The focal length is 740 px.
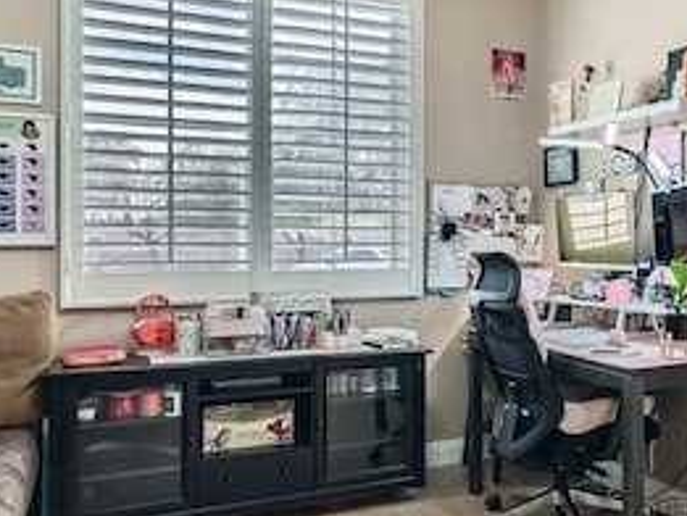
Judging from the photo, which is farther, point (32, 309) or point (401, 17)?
point (401, 17)

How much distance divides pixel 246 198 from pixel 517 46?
1700 mm

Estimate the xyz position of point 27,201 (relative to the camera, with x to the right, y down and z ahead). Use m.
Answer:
(-1.24, -0.24, 3.32)

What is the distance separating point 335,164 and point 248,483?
1.51 m

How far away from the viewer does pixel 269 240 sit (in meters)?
3.63

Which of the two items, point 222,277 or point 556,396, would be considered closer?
point 556,396

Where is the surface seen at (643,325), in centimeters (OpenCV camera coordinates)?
(135, 30, 313)

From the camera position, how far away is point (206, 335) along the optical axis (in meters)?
3.35

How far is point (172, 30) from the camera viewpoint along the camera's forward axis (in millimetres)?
3466

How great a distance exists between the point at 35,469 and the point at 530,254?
2.43m

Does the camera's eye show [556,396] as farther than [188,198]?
No

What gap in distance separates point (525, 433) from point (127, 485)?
1565 mm

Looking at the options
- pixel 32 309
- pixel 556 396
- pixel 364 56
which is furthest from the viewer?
pixel 364 56

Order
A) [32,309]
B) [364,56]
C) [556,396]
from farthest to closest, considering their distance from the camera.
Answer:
[364,56]
[32,309]
[556,396]

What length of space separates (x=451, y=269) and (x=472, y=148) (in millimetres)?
665

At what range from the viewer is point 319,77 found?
3.67 metres

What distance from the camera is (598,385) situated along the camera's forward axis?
2.65m

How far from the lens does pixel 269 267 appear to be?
363 cm

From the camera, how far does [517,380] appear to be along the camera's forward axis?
278 cm

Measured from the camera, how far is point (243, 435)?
326 centimetres

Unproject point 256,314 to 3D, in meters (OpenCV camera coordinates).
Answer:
(-0.34, 0.24, 3.39)

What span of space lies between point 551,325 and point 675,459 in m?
0.84

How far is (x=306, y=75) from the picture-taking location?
3.65 m
